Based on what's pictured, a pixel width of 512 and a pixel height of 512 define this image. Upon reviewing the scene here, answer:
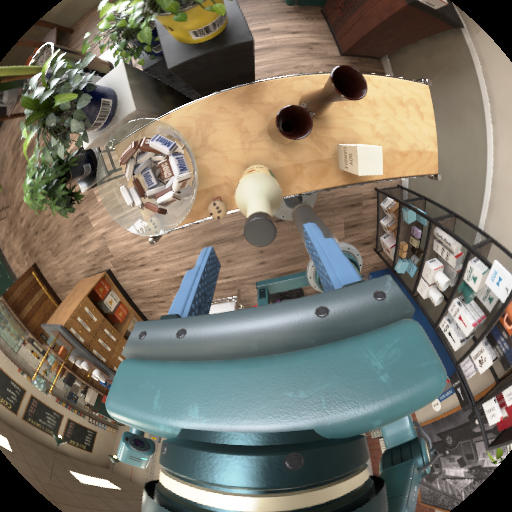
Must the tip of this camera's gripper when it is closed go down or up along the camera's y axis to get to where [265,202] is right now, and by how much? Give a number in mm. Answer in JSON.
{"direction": "up", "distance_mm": 54}

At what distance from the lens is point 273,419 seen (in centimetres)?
3.3

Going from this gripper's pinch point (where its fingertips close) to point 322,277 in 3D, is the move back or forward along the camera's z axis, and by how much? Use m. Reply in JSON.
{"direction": "back", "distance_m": 0.049}

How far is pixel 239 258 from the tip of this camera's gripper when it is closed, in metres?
1.459

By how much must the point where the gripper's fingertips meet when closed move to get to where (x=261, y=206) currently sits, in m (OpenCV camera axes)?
(0.003, -0.045, 0.051)

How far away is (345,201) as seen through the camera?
132.8cm

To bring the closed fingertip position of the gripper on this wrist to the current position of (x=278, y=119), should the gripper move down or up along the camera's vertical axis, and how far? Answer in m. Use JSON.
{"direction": "up", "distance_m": 0.187}

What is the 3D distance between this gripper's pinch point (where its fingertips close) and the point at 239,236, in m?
1.358

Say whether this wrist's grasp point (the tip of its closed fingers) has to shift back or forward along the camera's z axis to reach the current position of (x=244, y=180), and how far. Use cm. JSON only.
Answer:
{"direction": "forward", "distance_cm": 11.6}

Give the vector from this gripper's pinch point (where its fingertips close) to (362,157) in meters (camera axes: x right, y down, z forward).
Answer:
(0.198, -0.177, 0.141)

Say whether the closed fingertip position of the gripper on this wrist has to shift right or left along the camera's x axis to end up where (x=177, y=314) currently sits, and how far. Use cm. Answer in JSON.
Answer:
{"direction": "left", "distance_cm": 4.2}

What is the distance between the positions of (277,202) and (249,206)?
0.062 metres

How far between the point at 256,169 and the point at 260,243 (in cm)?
19.1

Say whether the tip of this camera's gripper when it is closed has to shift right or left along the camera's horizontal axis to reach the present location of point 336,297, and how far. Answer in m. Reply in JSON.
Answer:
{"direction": "right", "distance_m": 0.024}

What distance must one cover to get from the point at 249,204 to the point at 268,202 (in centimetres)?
2.4

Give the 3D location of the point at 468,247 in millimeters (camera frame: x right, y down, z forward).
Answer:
(924, -37, 471)

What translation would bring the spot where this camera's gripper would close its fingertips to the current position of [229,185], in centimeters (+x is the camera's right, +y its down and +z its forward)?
(-6.4, -15.5, 27.4)

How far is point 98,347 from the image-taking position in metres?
1.218

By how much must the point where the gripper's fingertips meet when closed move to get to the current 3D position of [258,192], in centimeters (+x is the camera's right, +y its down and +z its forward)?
(0.0, -7.5, 9.1)

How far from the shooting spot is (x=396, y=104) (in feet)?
0.942
